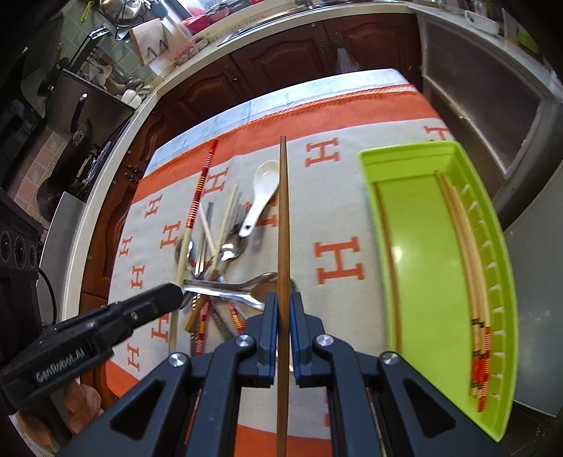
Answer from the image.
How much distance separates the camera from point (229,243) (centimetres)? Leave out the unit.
26.2
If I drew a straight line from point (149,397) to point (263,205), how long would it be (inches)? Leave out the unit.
9.0
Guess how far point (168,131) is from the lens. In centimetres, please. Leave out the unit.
72.4
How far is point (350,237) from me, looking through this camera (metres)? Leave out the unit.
0.212
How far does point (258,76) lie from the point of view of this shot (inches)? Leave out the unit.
26.1
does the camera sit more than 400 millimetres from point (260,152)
nope
